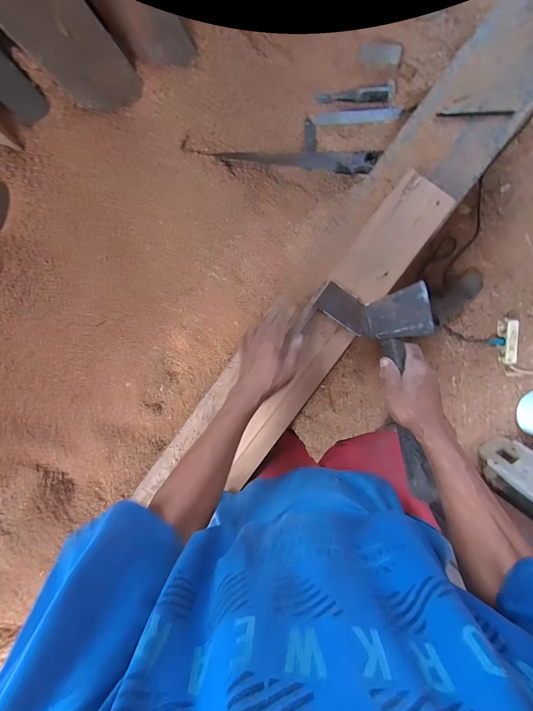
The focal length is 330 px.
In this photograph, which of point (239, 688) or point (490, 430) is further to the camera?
point (490, 430)

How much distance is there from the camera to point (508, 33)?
61.1 cm

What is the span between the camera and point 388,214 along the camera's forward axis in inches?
22.88

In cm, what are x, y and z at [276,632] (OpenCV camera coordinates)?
(0.7, 18.9, 22.3)

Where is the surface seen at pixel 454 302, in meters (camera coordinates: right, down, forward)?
(0.692, -0.194, 1.202)

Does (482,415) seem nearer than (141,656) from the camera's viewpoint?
No

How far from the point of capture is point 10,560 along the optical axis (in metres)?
0.90

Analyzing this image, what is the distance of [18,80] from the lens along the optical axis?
0.58 meters

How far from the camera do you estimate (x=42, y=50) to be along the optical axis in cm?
54.6

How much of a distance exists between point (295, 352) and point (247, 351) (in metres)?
0.08

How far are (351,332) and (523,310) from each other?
3.232 feet

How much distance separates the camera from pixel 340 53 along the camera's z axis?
802 millimetres

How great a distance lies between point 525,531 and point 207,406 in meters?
1.19

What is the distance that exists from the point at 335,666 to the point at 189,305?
795mm

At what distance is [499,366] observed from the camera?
1202mm

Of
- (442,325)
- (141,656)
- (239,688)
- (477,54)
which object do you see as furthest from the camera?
(442,325)

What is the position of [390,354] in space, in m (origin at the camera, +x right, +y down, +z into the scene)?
(0.195, -0.001, 0.511)

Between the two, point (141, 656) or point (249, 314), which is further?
point (249, 314)

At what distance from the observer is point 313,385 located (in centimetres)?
59.4

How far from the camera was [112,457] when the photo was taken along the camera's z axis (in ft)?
3.19

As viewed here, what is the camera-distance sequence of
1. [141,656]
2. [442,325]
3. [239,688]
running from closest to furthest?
[239,688] → [141,656] → [442,325]

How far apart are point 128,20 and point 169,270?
0.46 meters

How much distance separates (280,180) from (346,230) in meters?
0.34
